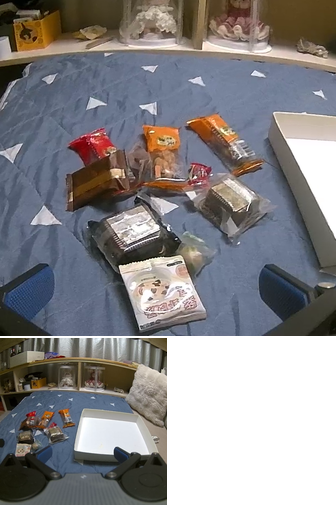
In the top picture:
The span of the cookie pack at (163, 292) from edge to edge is 6 centimeters.
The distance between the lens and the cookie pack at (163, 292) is 28 centimeters.
